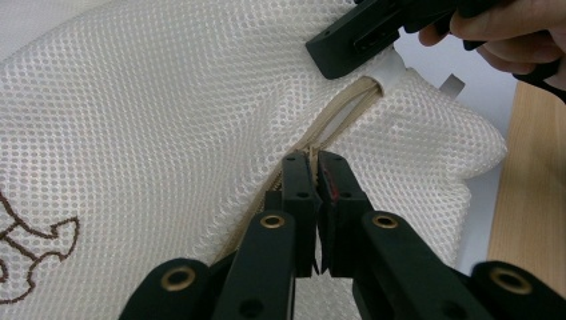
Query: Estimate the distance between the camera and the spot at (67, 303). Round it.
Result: 12 cm
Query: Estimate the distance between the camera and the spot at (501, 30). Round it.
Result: 13 cm
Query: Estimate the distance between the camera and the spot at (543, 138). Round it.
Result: 29 cm
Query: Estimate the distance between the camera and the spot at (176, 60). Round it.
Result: 16 cm
